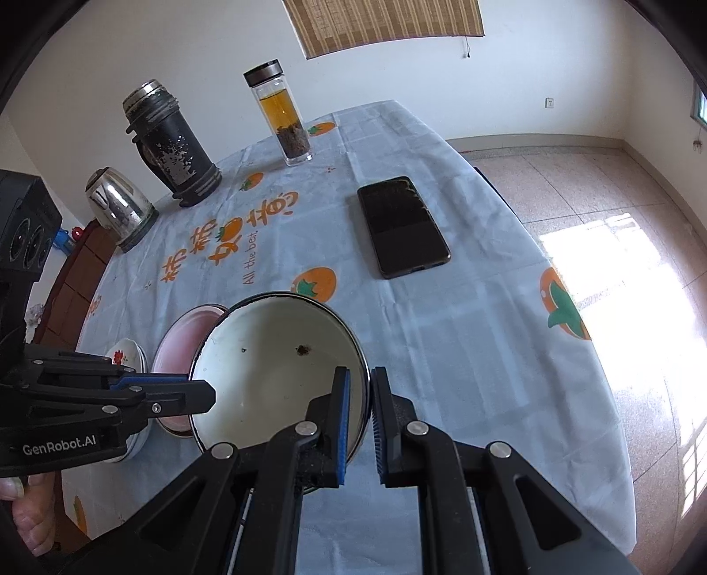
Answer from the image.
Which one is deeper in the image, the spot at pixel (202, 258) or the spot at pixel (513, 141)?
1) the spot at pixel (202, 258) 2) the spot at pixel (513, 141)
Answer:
2
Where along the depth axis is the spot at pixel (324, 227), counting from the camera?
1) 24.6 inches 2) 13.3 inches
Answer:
2
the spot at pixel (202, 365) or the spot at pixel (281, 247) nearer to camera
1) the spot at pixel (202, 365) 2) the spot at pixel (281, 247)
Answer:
1
